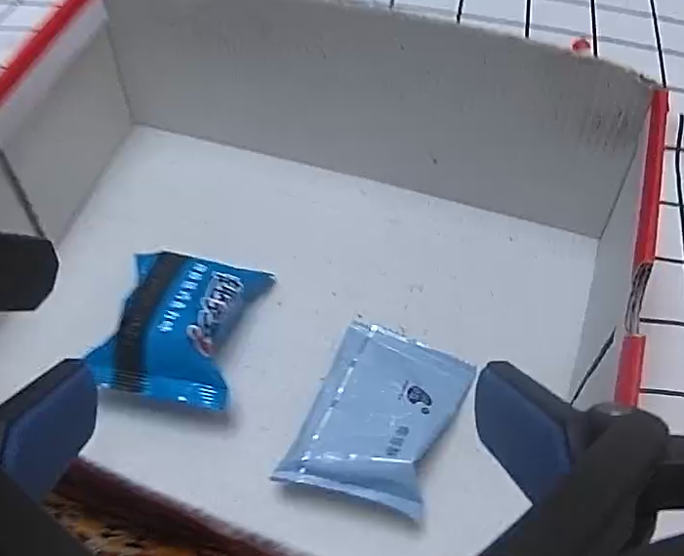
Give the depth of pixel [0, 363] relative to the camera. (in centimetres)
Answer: 33.2
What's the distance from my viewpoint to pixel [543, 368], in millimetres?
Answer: 330
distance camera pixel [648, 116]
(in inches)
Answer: 11.1
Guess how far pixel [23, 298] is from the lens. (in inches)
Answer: 6.5
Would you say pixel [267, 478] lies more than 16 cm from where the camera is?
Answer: yes
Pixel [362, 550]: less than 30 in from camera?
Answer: yes
